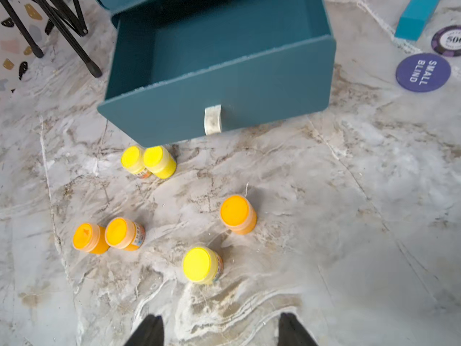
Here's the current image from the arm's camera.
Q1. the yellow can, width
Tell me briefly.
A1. It measures about 40 mm.

